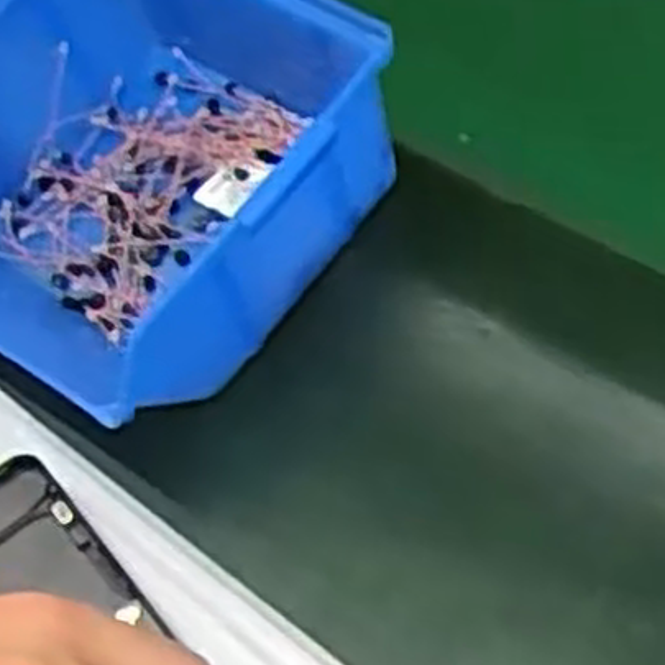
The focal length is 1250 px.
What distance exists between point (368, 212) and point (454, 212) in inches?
1.20

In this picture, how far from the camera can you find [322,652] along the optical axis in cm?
32.9

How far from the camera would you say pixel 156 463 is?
37.1 centimetres

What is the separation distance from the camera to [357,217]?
396 mm

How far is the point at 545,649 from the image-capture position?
32.4 centimetres

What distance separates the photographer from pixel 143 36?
43.8cm

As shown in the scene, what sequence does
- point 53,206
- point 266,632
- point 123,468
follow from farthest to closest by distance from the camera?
point 53,206 → point 123,468 → point 266,632

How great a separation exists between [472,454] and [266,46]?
154 mm

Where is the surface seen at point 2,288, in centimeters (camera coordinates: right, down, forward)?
(-10.7, -1.4, 41.5)

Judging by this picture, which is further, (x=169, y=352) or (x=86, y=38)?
(x=86, y=38)

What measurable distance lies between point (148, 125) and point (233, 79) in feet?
0.109

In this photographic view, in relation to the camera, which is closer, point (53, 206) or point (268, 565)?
point (268, 565)

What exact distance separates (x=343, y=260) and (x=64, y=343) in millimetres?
91

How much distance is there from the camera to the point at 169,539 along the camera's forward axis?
35.7cm

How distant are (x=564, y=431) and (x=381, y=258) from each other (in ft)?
0.273

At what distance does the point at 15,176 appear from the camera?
0.427 m

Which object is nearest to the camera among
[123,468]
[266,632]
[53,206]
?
[266,632]

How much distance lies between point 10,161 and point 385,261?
13.0 cm

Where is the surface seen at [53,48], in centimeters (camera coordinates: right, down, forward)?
(-8.9, -9.1, 41.5)

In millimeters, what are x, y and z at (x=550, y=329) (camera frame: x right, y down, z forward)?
(66, -1, 379)

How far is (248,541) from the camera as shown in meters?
0.354

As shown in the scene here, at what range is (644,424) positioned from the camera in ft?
1.156

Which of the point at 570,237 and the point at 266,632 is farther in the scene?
the point at 570,237
